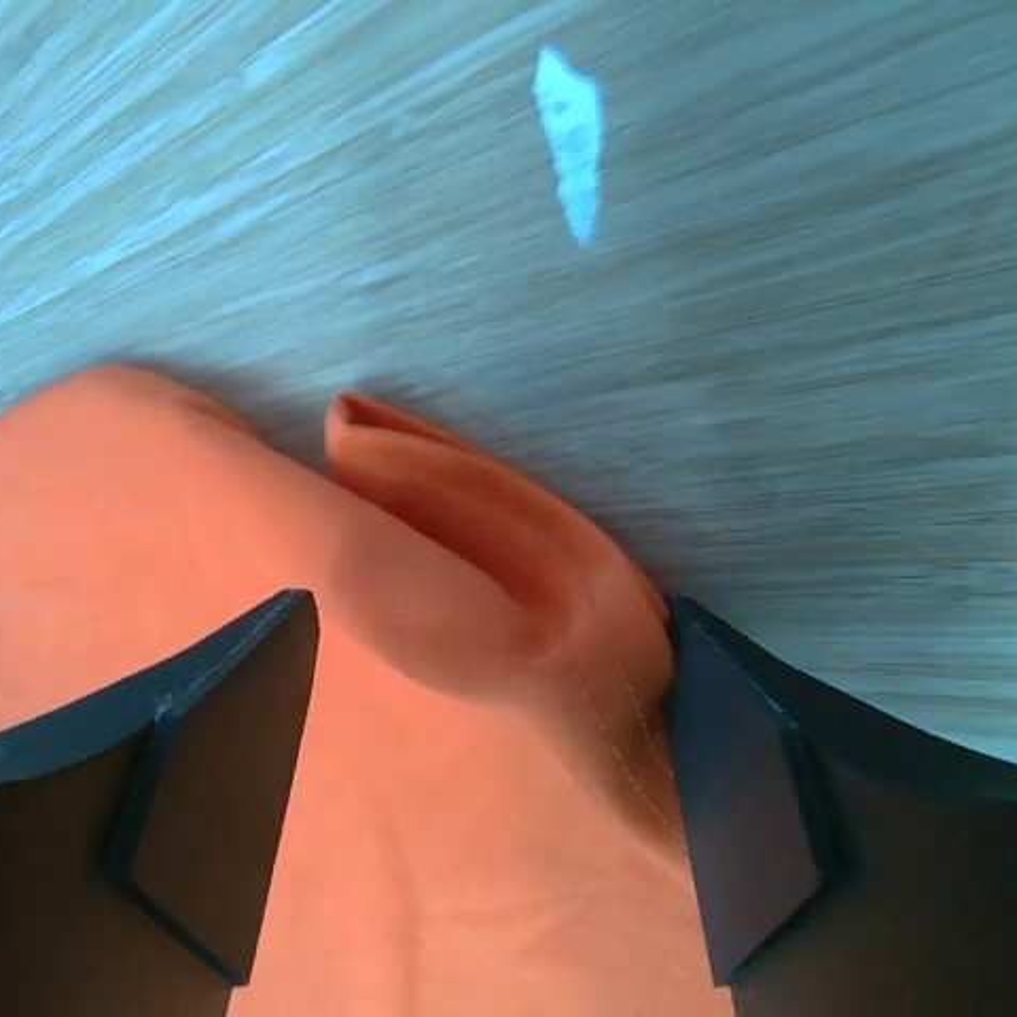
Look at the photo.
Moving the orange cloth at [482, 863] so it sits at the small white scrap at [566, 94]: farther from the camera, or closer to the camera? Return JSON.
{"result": "closer"}

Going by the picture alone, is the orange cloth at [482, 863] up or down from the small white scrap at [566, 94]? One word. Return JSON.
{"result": "down"}

